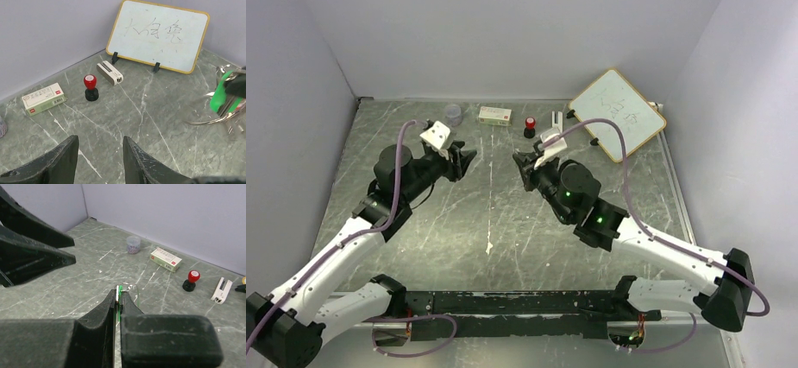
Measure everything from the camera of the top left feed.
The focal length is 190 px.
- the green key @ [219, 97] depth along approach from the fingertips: 4.0 centimeters.
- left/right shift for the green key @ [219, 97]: Right by 9.5 centimeters.
